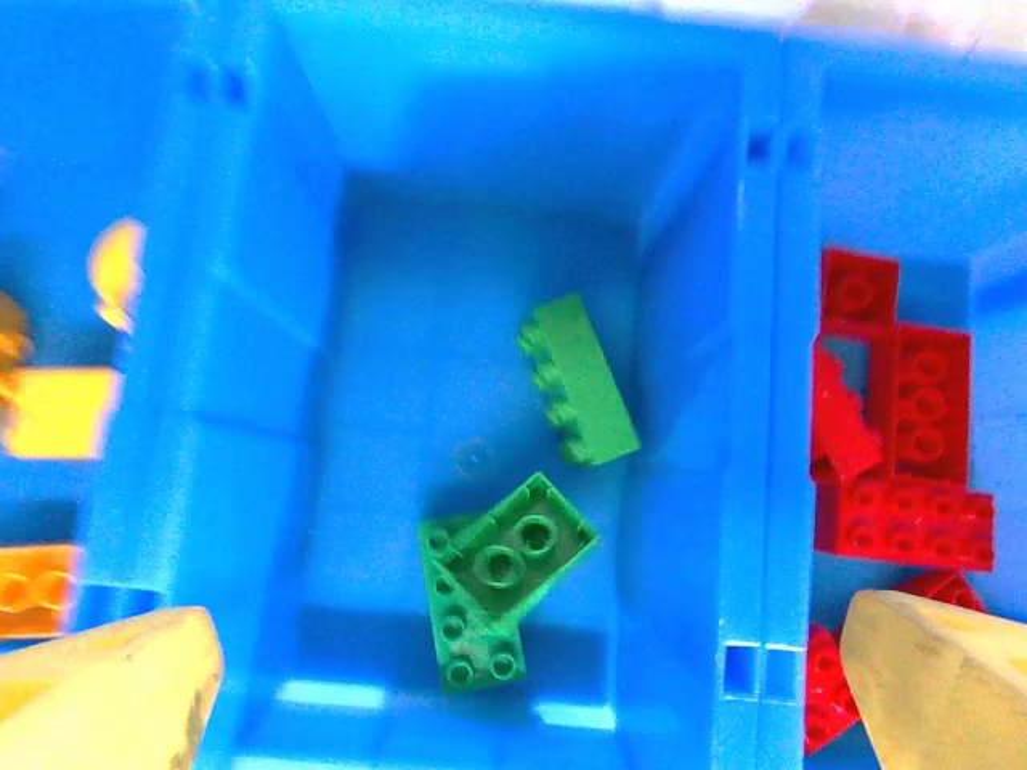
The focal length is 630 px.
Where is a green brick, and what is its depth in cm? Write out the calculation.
Location: (580, 380)
Edges: (542, 303), (607, 462)
Size in the image = √((607 - 542)² + (462 - 303)²) = 172 px
Real size ≈ 6.4 cm
Distance from the camera = focal length × real size / size in the image = 630 × 6.4 / 172 = 23.4 cm
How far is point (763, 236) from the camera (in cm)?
16.4
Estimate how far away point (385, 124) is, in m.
0.217
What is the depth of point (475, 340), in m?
0.266
